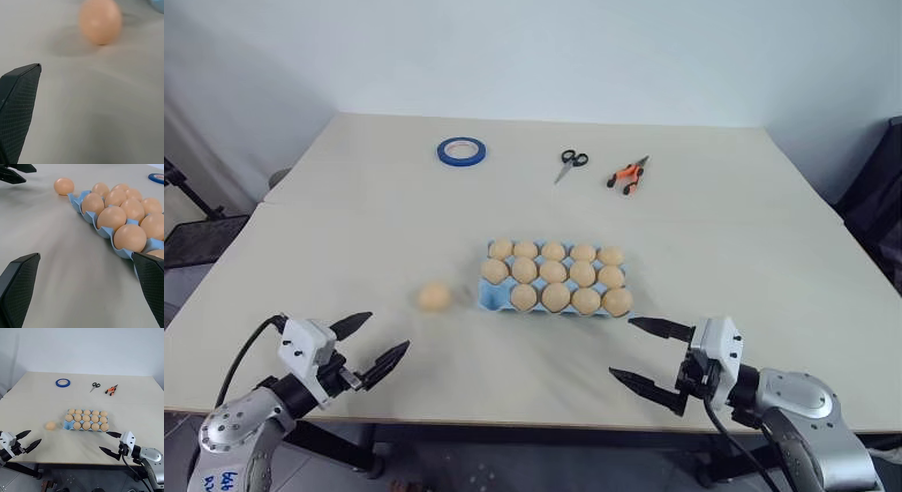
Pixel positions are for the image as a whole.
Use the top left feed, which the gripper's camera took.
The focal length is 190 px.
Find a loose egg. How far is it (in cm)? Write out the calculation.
Position in the image: (101, 19)
Endpoints: (78, 20), (122, 20)
Size in the image = 122 - 78 = 44 px
Physical size ≈ 3.9 cm
Depth = focal length * physical size / size in the image = 190 * 3.9 / 44 = 16.8 cm
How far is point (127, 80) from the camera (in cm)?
13.8
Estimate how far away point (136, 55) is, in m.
0.162
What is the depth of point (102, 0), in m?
0.165
